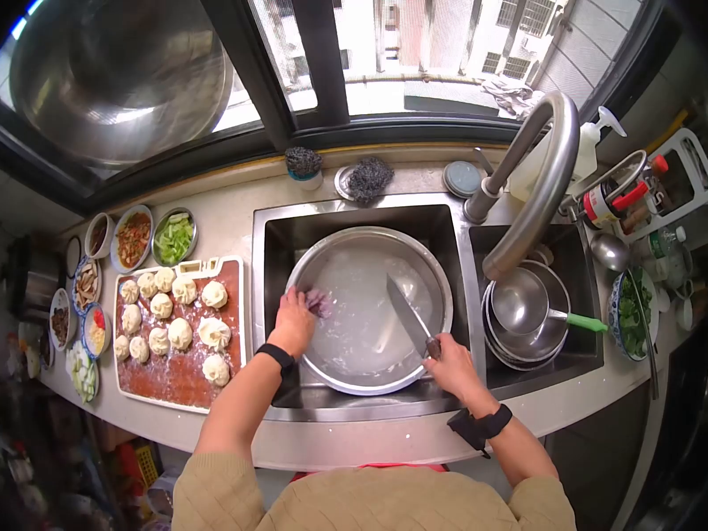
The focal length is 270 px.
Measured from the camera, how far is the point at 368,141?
0.477 metres

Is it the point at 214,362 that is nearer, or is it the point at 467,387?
the point at 467,387

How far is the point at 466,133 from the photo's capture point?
45.0 cm

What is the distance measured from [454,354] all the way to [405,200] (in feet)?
1.026

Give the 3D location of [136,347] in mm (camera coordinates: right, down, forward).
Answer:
(-448, 166, 409)

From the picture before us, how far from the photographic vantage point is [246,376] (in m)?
0.295

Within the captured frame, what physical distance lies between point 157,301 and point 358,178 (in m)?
0.459

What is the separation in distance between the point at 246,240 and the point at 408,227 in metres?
0.359

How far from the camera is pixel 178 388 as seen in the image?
1.359ft

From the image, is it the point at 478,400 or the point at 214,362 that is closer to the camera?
the point at 478,400

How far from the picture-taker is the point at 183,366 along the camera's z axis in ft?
1.399

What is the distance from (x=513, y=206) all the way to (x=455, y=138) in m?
0.208

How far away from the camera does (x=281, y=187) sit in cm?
52.5

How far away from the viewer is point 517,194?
1.688ft

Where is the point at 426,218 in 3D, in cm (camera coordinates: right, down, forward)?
(16.5, -10.8, 60.3)

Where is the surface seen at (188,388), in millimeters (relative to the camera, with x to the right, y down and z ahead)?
(-320, 236, 415)

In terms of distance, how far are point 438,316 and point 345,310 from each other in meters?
0.204

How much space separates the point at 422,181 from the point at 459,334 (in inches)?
11.96

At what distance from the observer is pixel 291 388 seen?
1.755ft

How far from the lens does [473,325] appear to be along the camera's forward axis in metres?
0.438
